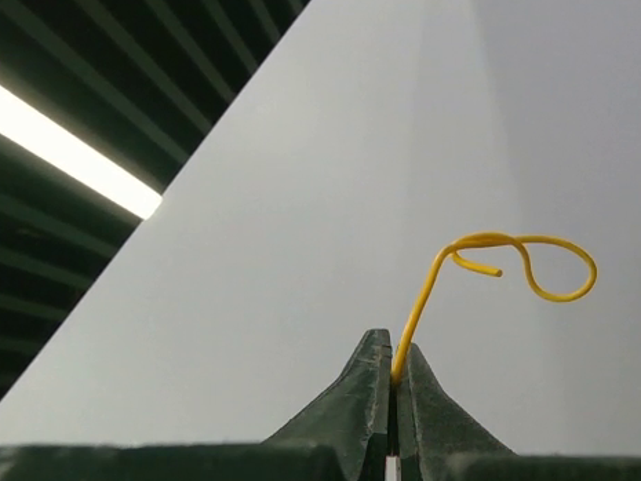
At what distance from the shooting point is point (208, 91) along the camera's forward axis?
2.375 m

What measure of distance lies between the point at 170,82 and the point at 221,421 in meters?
1.824

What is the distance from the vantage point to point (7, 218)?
6.534 feet

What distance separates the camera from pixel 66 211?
2171 millimetres

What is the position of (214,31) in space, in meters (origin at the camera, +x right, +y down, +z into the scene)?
(-0.371, -0.747, 2.237)

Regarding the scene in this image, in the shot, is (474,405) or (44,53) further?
(44,53)

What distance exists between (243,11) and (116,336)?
1.949m

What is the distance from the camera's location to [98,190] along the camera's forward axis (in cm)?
216.7

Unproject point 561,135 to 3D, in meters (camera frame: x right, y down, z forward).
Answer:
(0.222, -0.097, 0.531)

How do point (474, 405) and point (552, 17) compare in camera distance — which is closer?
point (474, 405)

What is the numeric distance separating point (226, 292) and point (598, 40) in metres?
0.427

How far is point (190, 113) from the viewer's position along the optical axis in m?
2.334

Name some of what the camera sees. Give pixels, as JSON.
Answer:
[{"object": "yellow wire", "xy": [484, 240]}]

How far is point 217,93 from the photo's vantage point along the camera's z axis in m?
2.412

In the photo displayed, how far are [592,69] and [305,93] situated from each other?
279 millimetres

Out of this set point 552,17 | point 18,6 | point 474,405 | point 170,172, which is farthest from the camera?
point 170,172

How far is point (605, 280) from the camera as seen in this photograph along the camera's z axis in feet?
1.590

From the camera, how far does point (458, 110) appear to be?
22.28 inches
